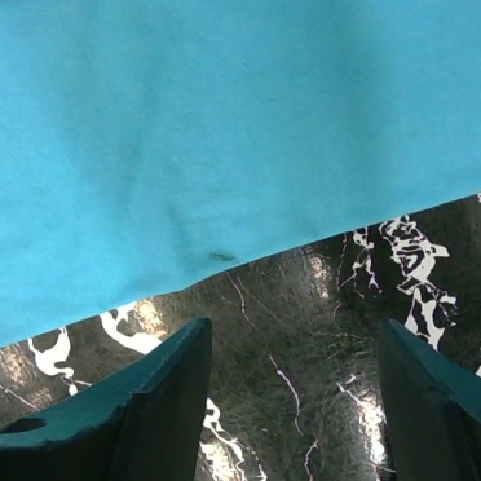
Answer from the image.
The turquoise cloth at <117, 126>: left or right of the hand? left
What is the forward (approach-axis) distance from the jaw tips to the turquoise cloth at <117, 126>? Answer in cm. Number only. 9.0
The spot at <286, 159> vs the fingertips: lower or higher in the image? higher
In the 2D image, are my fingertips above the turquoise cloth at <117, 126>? no
